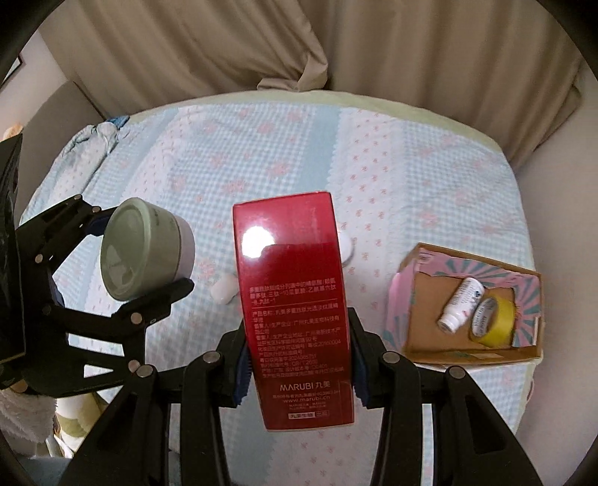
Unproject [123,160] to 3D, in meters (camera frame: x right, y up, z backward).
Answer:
(-0.630, 0.342, -0.587)

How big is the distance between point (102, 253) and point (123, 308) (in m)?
0.055

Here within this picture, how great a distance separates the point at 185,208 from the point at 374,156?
0.455 meters

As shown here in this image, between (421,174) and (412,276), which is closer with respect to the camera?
(412,276)

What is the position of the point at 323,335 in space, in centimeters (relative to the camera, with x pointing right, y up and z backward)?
(0.9, -2.9, -8.1)

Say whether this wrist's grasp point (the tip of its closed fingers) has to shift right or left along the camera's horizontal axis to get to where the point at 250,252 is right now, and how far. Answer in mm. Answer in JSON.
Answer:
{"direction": "left", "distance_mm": 19}

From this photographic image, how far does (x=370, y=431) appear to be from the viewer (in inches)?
11.55

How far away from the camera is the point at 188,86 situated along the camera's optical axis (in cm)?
64.1

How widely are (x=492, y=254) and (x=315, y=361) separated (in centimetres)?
50.6

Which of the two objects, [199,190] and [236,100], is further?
[236,100]

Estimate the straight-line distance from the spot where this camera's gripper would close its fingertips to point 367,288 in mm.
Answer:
283

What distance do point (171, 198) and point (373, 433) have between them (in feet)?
2.171

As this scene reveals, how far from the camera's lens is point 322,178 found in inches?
18.51

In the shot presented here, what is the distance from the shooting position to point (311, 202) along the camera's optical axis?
0.274 ft

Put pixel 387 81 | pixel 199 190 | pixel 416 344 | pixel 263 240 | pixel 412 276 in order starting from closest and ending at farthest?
pixel 263 240, pixel 412 276, pixel 416 344, pixel 199 190, pixel 387 81

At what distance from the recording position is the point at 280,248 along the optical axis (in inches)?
3.26

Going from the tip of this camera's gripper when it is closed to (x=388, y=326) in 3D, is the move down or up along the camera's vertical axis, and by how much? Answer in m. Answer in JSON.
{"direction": "down", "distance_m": 0.083}

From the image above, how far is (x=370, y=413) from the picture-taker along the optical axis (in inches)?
12.08

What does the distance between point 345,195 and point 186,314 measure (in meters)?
0.395

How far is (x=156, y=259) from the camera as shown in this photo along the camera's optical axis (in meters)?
0.109

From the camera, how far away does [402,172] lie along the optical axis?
18.05 inches

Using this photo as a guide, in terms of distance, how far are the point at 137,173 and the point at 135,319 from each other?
2.223 feet

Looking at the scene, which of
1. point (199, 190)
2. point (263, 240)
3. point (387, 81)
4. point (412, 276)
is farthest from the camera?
point (387, 81)

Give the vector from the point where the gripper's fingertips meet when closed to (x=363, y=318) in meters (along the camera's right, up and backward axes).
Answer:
(0.107, -0.070, -0.241)

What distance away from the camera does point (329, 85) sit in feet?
2.027

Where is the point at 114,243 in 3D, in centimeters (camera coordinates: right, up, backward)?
(-12.0, 0.8, -11.3)

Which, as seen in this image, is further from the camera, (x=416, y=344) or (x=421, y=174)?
(x=421, y=174)
